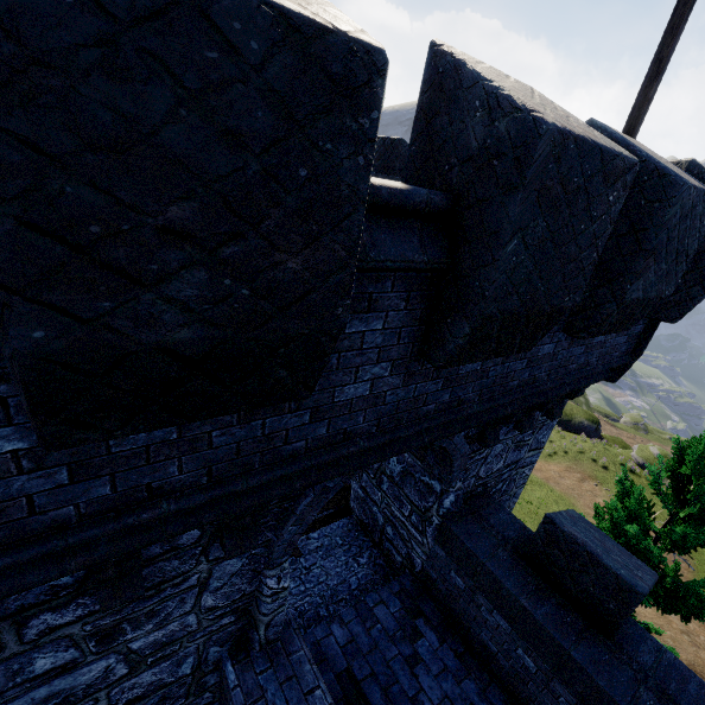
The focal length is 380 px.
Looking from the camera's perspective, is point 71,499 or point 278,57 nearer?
point 278,57

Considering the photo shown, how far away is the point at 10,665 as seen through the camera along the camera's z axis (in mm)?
3004

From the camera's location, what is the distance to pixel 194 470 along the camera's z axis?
8.33 ft

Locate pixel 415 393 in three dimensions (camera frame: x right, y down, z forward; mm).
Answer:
(605, 391, 3575)

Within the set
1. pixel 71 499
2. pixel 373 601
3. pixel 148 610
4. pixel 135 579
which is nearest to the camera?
pixel 71 499

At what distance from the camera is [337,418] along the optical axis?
3112mm

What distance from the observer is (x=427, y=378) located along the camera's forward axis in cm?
357

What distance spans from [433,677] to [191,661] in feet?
11.9

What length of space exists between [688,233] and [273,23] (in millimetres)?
4975

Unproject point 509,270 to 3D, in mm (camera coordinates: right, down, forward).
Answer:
(1085, -565, 2611)

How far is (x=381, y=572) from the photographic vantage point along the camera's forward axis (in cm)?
754

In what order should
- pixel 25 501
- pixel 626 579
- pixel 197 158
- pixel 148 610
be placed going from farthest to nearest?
pixel 626 579, pixel 148 610, pixel 25 501, pixel 197 158

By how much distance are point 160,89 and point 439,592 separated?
25.1 ft

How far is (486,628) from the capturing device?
19.0 ft

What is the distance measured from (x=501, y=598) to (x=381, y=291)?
5283 millimetres

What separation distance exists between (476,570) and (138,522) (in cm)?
527

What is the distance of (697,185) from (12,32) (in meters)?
5.26

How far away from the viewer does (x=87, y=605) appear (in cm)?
317

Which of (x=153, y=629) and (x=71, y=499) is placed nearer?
(x=71, y=499)

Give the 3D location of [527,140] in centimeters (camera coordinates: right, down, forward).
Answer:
(107, -129, 233)

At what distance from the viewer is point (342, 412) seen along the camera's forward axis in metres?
3.11

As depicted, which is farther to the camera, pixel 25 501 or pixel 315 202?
pixel 25 501

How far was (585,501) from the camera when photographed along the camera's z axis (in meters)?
29.1
